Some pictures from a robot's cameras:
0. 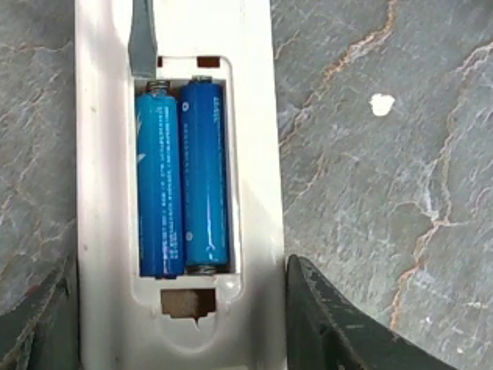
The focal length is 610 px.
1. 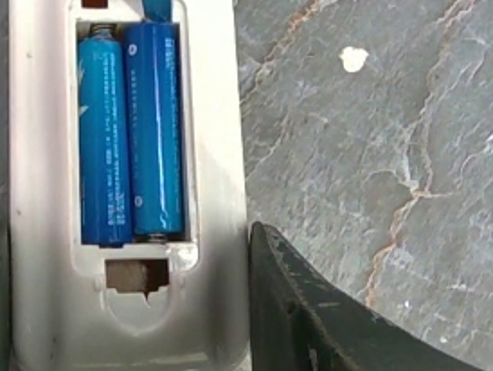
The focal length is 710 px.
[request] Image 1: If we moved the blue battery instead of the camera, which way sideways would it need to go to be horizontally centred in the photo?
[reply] Right.
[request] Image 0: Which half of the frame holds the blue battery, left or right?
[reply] Left.
